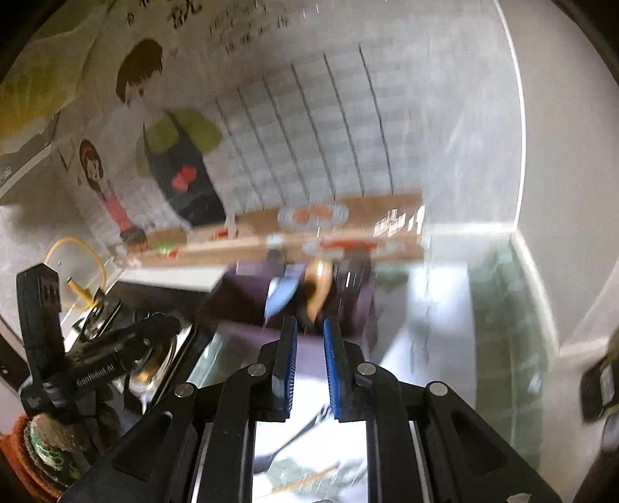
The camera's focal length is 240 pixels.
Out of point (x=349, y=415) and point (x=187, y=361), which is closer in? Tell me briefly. Pretty sure it's point (x=349, y=415).
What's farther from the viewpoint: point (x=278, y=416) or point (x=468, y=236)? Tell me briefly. Point (x=468, y=236).
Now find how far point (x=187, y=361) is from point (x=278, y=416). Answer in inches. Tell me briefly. Approximately 13.8 inches.
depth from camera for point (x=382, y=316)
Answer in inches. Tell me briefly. 11.7 inches.
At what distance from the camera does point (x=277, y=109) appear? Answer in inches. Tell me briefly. Its depth is about 10.1 inches.
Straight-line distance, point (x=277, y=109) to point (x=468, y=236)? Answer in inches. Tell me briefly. approx 12.2 inches
